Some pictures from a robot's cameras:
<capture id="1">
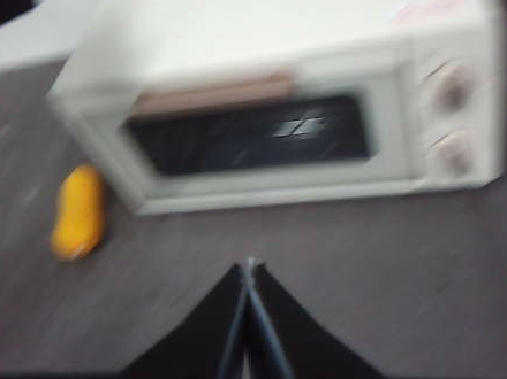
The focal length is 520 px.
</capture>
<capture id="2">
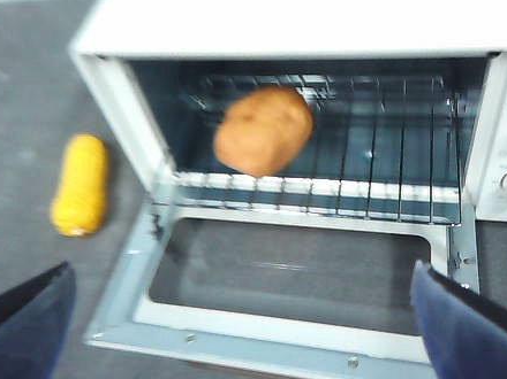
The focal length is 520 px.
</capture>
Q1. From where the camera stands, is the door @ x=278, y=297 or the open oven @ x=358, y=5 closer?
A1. the open oven

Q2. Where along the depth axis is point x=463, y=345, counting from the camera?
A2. around 0.089 meters

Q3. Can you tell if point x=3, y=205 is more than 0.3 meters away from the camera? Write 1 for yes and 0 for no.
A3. 1

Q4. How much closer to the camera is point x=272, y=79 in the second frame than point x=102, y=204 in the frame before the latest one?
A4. 0.096 meters

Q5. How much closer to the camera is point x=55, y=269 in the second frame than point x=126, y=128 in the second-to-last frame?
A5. 0.379 meters

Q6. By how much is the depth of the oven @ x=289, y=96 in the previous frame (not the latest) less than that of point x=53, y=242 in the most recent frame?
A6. 0.130 meters

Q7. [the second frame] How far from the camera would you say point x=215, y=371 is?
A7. around 0.417 meters

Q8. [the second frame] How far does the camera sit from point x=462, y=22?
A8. around 0.318 meters

